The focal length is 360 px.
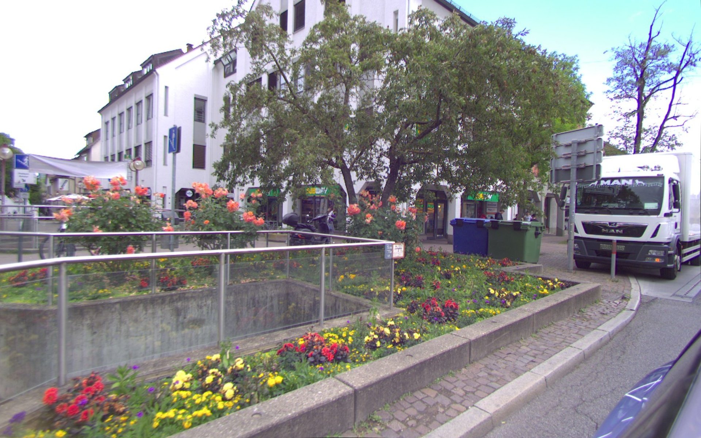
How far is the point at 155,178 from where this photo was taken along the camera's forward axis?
81.4 ft

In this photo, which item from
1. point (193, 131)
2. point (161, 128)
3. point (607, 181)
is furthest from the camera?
point (193, 131)

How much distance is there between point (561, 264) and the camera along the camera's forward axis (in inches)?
434

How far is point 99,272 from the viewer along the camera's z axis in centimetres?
679

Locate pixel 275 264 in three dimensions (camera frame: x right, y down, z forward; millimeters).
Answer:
(-1457, 977, 7454)

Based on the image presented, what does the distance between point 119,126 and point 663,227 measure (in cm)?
3725

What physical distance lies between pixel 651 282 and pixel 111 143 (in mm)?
39469

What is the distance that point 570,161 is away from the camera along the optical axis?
33.1ft

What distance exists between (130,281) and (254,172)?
159 inches

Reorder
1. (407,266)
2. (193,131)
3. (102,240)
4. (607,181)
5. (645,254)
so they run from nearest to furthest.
1. (102,240)
2. (407,266)
3. (645,254)
4. (607,181)
5. (193,131)

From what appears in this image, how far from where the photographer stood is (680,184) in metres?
9.04

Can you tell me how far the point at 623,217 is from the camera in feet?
31.2

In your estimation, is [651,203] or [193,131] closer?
[651,203]

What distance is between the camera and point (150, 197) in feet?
22.0

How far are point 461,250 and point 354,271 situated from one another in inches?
160

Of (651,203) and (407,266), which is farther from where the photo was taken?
(651,203)

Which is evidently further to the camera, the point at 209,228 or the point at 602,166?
the point at 602,166

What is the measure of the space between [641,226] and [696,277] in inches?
87.0

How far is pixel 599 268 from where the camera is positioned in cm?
1044

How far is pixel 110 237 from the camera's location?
5.88 meters

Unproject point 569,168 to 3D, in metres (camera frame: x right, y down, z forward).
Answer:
(6.26, -1.25, 10.15)

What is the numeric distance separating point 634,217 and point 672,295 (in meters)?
2.70

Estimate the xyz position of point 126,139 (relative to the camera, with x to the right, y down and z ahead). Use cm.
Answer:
(-1844, -605, 3042)
